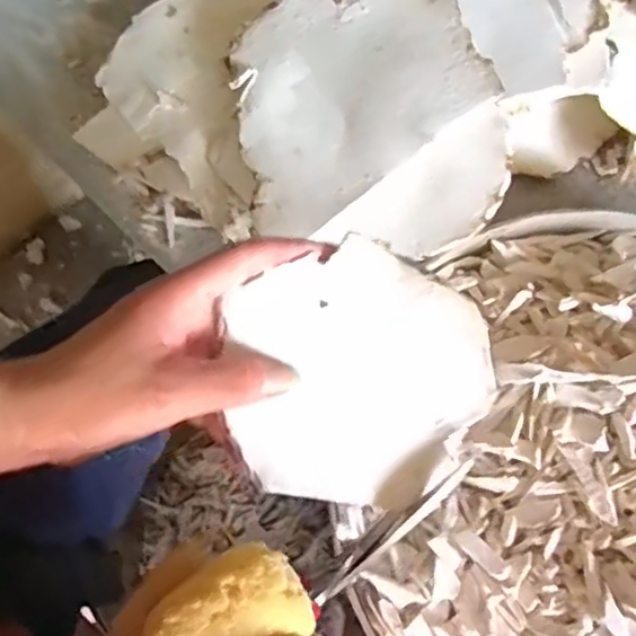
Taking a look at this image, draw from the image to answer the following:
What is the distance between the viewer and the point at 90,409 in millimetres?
274

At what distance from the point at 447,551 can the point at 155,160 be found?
0.974 ft

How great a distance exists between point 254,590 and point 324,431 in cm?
8.3

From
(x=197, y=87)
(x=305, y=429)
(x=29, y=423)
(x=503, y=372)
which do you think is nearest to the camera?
(x=29, y=423)

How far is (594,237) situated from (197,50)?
290mm

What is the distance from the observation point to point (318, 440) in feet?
1.009

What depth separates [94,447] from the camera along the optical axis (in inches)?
11.23

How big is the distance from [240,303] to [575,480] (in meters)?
0.195

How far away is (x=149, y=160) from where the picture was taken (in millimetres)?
450

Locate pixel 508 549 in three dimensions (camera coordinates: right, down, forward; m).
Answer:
(0.096, 0.117, 0.352)

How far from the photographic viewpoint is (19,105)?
1.605 ft

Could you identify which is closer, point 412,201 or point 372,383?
point 372,383

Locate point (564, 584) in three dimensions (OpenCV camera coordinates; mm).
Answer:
(122, 131, 344)

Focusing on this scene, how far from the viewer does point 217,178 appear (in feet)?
1.421

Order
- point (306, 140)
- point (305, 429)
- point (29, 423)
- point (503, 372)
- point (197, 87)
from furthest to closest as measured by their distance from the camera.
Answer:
point (197, 87), point (306, 140), point (503, 372), point (305, 429), point (29, 423)

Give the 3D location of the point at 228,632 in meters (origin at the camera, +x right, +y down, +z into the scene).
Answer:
(-0.030, 0.106, 0.240)

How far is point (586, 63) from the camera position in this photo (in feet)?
1.336

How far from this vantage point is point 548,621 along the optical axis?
0.338 metres

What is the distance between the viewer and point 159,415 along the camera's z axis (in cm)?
28.2

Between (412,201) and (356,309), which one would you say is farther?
(412,201)

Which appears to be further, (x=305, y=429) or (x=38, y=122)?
(x=38, y=122)

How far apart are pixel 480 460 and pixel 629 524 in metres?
0.078

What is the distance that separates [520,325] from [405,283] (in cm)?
10.9
